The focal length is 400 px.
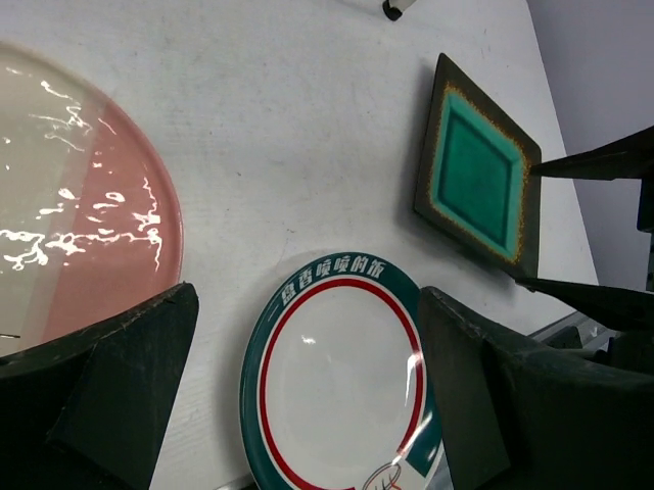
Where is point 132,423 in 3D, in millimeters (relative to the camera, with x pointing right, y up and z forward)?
(-48, -44, 101)

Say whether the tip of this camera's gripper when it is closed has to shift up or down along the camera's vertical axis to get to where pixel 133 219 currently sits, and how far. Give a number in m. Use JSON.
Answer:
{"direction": "up", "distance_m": 0.034}

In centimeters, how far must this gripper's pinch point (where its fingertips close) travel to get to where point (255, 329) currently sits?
11.3

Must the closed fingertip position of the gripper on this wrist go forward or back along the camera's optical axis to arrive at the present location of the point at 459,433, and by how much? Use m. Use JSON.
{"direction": "back", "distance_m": 0.045}

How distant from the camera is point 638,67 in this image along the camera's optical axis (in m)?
0.591

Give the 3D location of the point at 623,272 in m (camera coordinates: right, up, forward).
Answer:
(0.490, -0.037, 0.639)

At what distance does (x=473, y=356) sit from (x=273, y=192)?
0.769 ft

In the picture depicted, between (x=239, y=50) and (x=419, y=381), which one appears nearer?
(x=239, y=50)

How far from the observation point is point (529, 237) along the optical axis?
0.474 m

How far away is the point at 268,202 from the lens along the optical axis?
0.301 metres

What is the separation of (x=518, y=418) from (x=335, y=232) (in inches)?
10.48

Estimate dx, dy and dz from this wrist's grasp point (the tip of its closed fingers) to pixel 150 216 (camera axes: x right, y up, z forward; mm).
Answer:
(-98, 36, 95)

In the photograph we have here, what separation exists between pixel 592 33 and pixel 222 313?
2.379 feet

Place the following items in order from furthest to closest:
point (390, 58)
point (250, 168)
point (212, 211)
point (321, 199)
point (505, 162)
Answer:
point (505, 162) > point (390, 58) > point (321, 199) > point (250, 168) > point (212, 211)

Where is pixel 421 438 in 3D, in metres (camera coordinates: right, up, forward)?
(0.085, -0.158, 0.331)

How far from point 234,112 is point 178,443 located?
0.227 m

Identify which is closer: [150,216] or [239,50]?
[150,216]

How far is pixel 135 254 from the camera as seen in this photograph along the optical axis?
0.236 m

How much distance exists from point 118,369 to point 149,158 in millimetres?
187

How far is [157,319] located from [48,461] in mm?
47

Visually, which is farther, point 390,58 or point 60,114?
point 390,58

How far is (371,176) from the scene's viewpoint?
1.216 feet

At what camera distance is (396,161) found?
1.295ft

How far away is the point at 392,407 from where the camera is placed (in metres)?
0.328

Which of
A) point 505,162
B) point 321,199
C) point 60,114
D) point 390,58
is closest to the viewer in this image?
point 60,114

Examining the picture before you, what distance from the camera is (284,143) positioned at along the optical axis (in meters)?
0.320

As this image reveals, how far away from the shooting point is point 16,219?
0.209m
